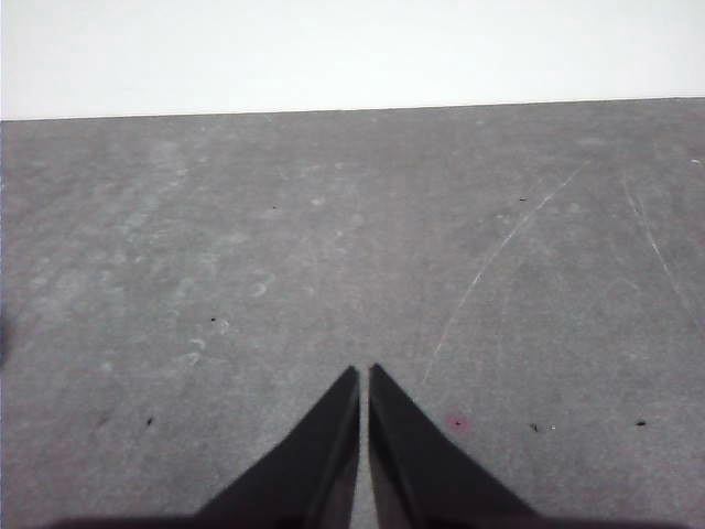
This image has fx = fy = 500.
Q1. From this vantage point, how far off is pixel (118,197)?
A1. 19.1 inches

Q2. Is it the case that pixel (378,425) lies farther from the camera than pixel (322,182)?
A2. Nope

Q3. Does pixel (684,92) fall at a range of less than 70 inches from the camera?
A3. Yep

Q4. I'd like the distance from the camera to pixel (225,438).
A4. 9.9 inches

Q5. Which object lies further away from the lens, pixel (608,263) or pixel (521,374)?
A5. Pixel (608,263)

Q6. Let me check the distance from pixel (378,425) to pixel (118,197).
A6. 18.3 inches

